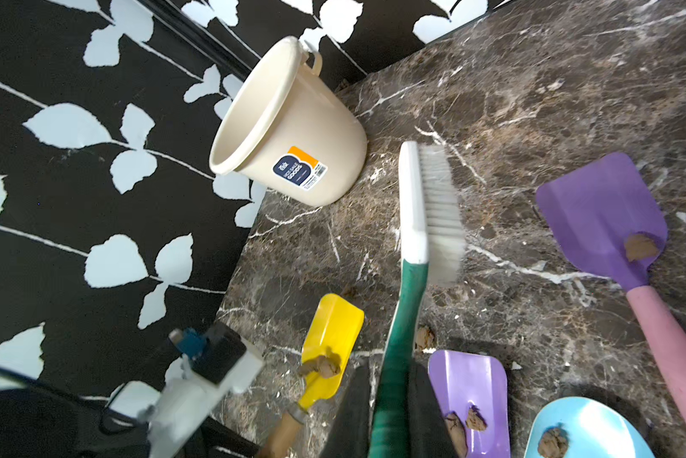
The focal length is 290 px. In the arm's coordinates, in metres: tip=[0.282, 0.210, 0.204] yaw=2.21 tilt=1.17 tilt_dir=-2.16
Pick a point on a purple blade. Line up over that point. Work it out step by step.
Purple blade: at (598, 206)
Spot straight below the gripper: (388, 376)
Error right in the image ≈ 0.081 m
Error up in the image ≈ 0.126 m
Image right, in the arm's axes = (cos(yaw), sin(yaw)) = (cos(2.21), sin(2.21)) = (-0.597, 0.803)
Image up, in the arm's axes = (-sin(yaw), cos(yaw)) = (-0.803, -0.597)
Move = error right × image right + error up × image up = 0.081 × (-0.597, 0.803) + 0.126 × (-0.803, -0.597) = (-0.150, -0.010) m
Target = tip + move = (0.282, 0.210) + (-0.150, -0.010) = (0.132, 0.200) m
Distance to move = √((-0.150)² + (-0.010)²) = 0.150 m
Lined up to begin with (within 0.02 m)? 0.150 ≥ 0.02, so no
